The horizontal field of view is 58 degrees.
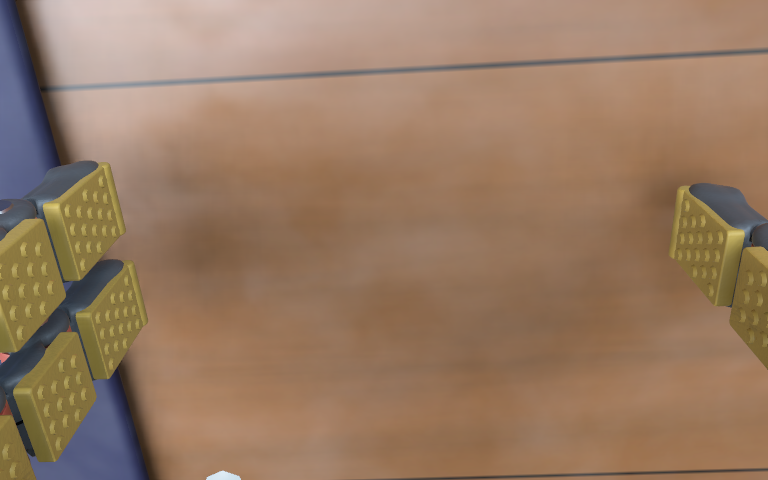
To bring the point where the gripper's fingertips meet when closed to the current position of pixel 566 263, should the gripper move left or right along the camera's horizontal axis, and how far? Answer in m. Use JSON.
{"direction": "right", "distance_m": 0.049}

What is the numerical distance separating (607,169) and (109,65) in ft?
0.436

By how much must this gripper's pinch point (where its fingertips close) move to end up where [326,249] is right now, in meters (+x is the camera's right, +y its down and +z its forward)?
(-0.020, 0.005, 0.028)

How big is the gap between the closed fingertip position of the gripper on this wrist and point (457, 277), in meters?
0.039

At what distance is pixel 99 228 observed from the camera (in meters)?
0.154

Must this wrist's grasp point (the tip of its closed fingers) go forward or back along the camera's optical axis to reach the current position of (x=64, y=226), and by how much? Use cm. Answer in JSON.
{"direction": "back", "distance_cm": 2.9}

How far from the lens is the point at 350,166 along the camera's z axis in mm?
186

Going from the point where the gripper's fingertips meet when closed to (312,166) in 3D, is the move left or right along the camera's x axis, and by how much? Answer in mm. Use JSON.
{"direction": "left", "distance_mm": 23}

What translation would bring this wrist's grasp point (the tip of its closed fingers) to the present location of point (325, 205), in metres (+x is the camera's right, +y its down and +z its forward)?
(-0.020, -0.007, 0.022)

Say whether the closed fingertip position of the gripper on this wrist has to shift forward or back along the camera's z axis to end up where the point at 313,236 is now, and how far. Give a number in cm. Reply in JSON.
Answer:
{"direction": "forward", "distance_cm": 2.6}

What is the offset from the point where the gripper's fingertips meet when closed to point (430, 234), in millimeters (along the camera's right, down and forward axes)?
(10, 1, 25)

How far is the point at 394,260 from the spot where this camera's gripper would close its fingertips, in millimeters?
30

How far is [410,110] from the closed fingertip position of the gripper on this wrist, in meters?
0.033

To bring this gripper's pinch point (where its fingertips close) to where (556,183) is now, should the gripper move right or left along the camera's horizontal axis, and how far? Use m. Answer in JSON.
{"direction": "right", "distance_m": 0.044}

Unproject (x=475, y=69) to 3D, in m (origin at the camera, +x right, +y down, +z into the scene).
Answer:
(0.023, -0.043, 0.174)

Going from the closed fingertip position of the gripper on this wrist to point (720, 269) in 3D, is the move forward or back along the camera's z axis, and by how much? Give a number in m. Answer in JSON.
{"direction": "back", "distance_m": 0.026}

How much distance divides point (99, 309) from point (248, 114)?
6.2 cm

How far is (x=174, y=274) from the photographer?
0.202 m

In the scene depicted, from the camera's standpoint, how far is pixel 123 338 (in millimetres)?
165
